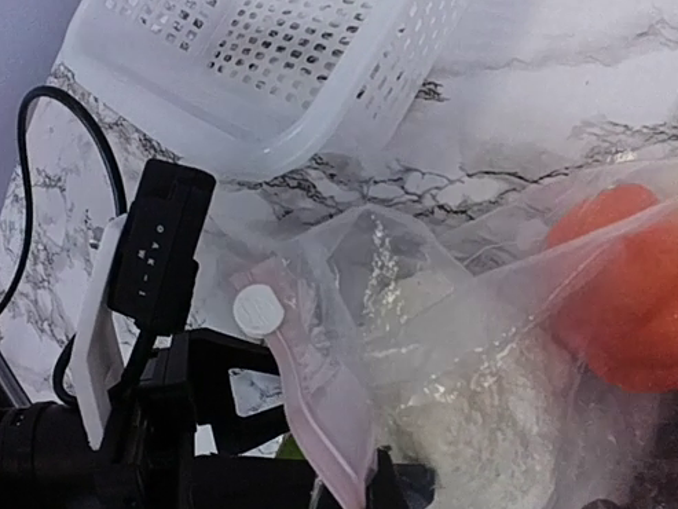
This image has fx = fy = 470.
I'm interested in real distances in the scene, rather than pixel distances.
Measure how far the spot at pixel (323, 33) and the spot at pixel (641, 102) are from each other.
7.8 in
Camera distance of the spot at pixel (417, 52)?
8.4 in
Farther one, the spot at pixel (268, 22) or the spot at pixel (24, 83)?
the spot at pixel (24, 83)
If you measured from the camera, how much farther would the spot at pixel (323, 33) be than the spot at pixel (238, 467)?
6.4 in
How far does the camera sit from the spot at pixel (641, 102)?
7.6 in
